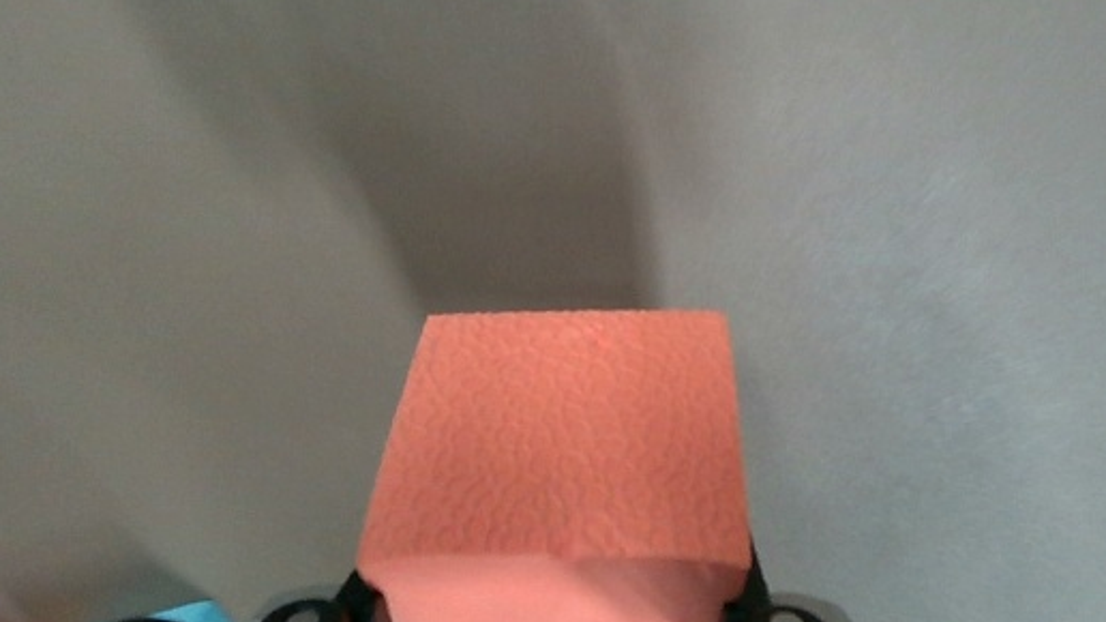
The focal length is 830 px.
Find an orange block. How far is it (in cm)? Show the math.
Location: (556, 550)
Endpoints: (363, 538), (749, 538)
Size in the image = 749 - 363 = 386 px
Physical size ≈ 5.7 cm
Distance = focal length × physical size / size in the image = 830 × 5.7 / 386 = 12.3 cm
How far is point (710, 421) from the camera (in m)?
0.14
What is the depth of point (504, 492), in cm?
12.6
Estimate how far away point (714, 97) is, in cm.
20.9
